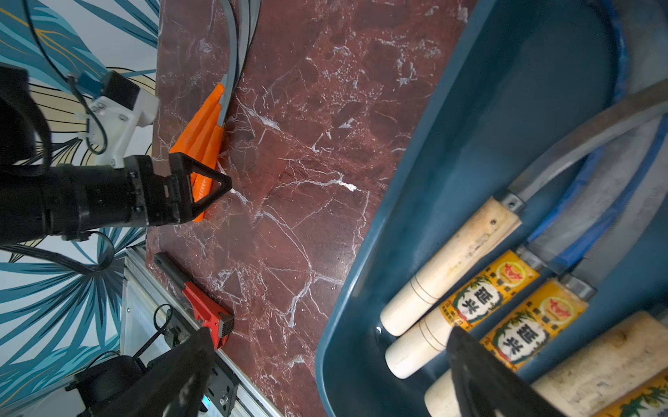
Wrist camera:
wrist frame vert delta from the gripper axis to the dark teal tray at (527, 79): up by 89 mm
forward distance from the fingertips along the gripper's pointing direction to the dark teal tray: 112 mm
the dark teal tray side-to-side offset from the gripper axis: right by 130 mm
